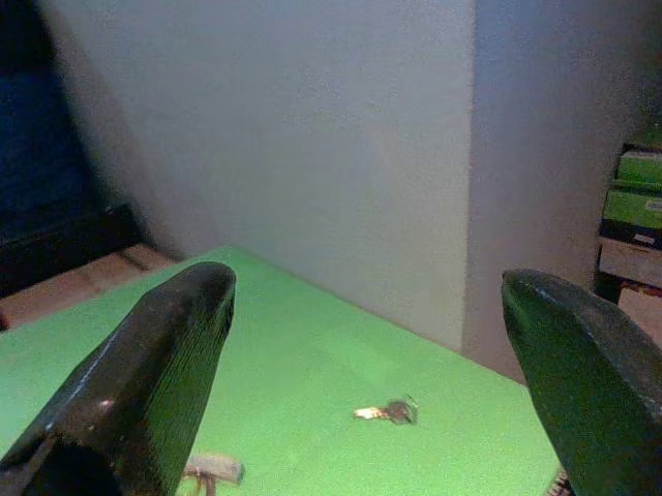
how far past the point at x=175, y=375 is the point at x=415, y=19, depth-wise
Use m. Use a full sentence. Answer: With the point at x=175, y=375 set to zero depth, the point at x=415, y=19 sits at 0.282 meters.
closer one? the point at x=633, y=296 / the point at x=585, y=455
Use a full sentence. Answer: Between the point at x=633, y=296 and the point at x=585, y=455, the one that comes first in depth is the point at x=585, y=455.
What is the distance between the camera and the point at x=295, y=308 in m? Use a full sentence. Answer: The point at x=295, y=308 sits 0.560 meters from the camera.
